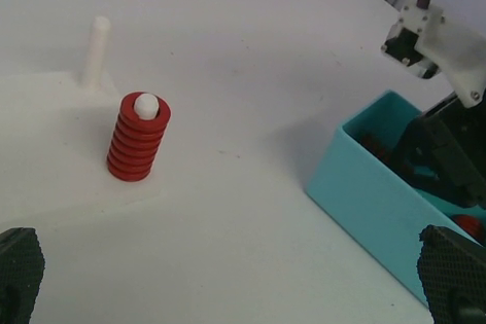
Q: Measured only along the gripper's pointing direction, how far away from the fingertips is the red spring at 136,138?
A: 5.2 inches
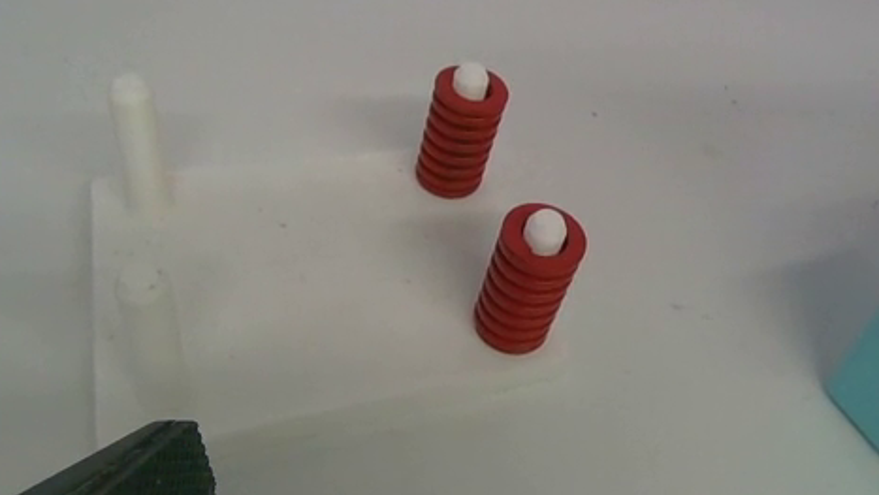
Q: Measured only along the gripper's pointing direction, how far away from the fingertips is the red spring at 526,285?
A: 5.5 inches
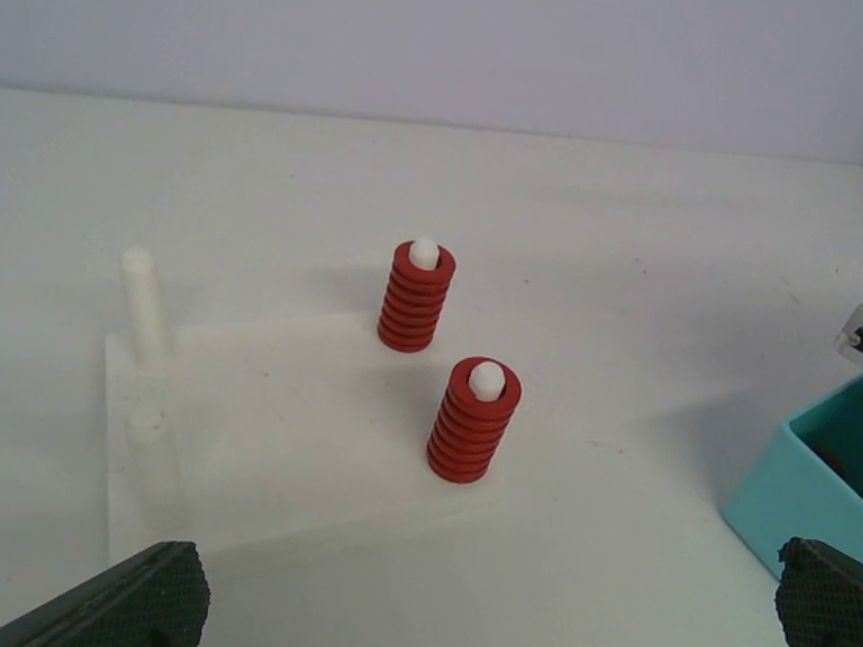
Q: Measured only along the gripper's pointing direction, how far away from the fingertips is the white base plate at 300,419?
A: 6.5 inches
